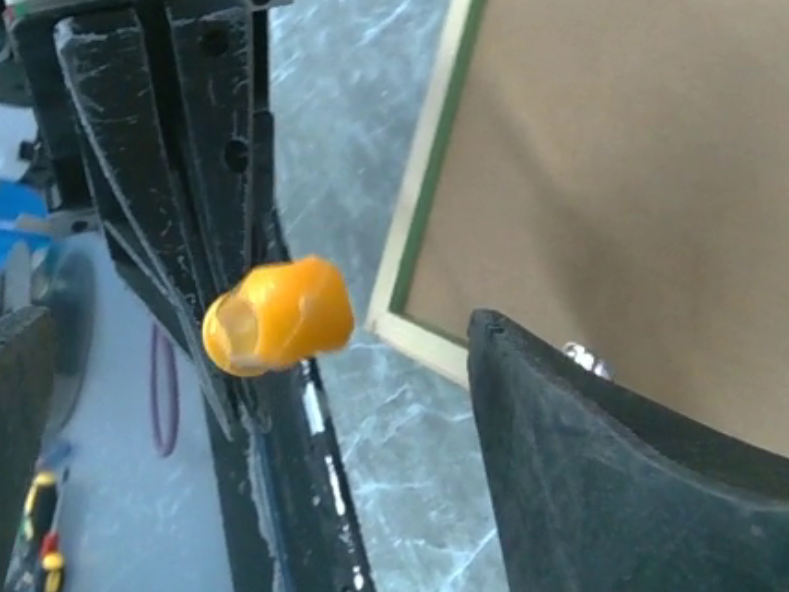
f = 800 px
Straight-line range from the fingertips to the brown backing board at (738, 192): 17.6 cm.
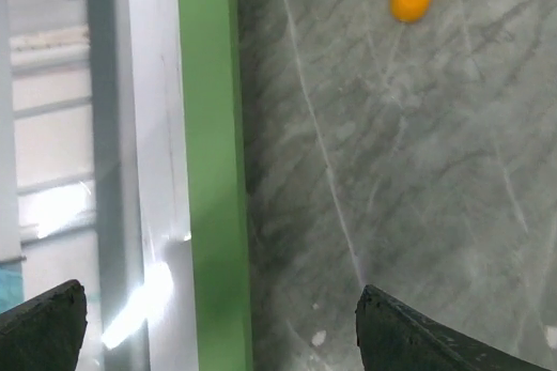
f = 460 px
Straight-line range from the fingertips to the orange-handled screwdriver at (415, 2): 15.1 cm.
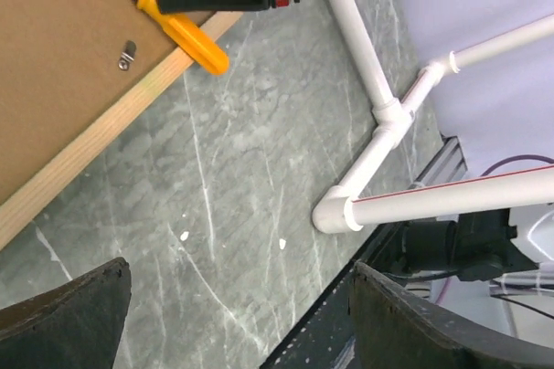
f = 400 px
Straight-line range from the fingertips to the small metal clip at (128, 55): 19.1 cm.
